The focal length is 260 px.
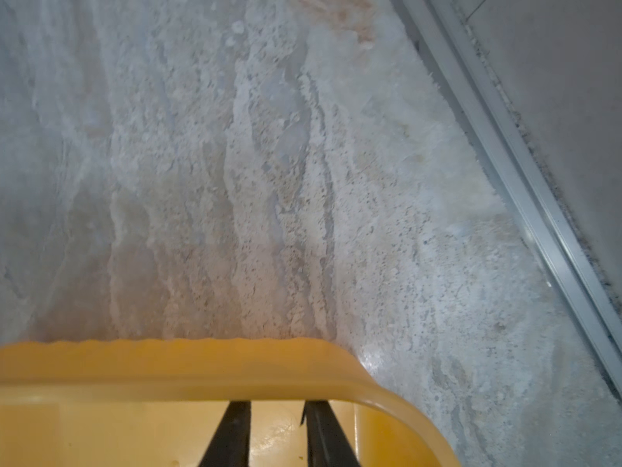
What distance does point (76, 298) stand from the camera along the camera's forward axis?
0.127 metres

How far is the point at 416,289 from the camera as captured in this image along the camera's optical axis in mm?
154

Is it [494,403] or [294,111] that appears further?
[494,403]

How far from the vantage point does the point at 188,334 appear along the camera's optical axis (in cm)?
13.6

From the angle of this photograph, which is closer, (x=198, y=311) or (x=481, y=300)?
(x=198, y=311)

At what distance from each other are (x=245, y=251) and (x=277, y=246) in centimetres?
1.8

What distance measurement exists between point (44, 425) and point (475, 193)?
268 mm

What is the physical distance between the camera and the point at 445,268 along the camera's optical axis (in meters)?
0.157

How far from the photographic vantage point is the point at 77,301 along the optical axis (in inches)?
5.01

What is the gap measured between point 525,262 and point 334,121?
0.130 metres

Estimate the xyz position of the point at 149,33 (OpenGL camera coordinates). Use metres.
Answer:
(-0.084, 0.096, -0.131)

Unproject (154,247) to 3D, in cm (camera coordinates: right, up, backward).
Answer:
(-8.6, -0.7, -13.3)

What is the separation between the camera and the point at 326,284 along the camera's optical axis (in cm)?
14.7

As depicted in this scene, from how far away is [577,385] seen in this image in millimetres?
170

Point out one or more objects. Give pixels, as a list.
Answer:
- yellow tub (120, 384)

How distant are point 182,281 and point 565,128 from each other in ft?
0.825

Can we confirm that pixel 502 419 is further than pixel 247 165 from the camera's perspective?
Yes

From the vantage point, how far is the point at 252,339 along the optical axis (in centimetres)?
13.9
